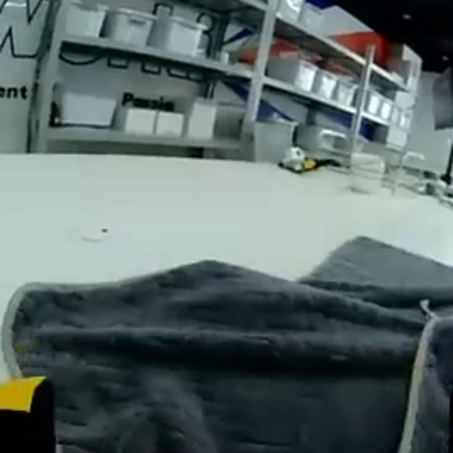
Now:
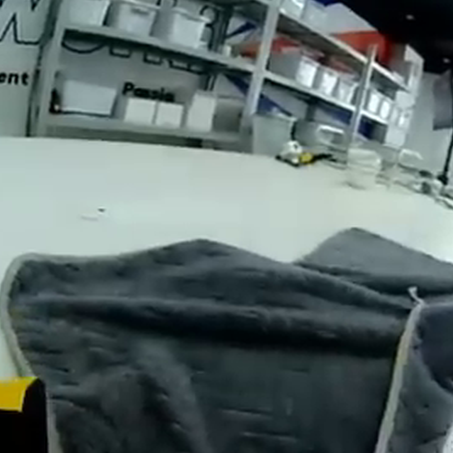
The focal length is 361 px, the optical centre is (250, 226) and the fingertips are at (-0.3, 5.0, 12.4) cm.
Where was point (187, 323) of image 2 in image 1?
[197, 352]
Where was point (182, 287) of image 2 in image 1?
[191, 314]
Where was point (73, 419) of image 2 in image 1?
out of view
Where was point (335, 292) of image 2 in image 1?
[346, 311]
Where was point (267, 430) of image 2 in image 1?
out of view
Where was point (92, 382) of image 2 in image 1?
[101, 421]
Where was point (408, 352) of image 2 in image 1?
[423, 371]
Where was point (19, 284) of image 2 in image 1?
[22, 316]
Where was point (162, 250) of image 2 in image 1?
[168, 273]
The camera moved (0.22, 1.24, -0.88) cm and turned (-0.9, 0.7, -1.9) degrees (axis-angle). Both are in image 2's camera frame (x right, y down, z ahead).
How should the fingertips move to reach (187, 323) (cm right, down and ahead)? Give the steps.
Same point in image 1: (197, 352)
Lens distortion: too large to triangulate
Estimated depth ~ 23.0 cm
Right of the camera ~ -4.1 cm
Down from the camera ~ 6.4 cm
Offset = (right, down, depth) - fingertips = (-4.1, 6.4, 23.0) - (-0.3, 5.0, 12.4) = (-3.8, 1.4, 10.6) cm
Between the fingers? no
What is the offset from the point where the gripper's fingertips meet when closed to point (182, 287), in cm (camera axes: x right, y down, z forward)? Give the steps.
Same point in image 1: (191, 314)
Lens distortion: too large to triangulate
Estimated depth ~ 27.7 cm
Right of the camera = (x - centre x) * depth / focal length = (182 - 250) * 27.7 / 361 = -5.2 cm
Down from the camera = (y - centre y) * depth / focal length = (287 - 226) * 27.7 / 361 = 4.7 cm
Offset = (right, down, depth) - fingertips = (-5.2, 4.7, 27.7) - (-0.3, 5.0, 12.4) = (-4.9, -0.3, 15.3) cm
Between the fingers? no
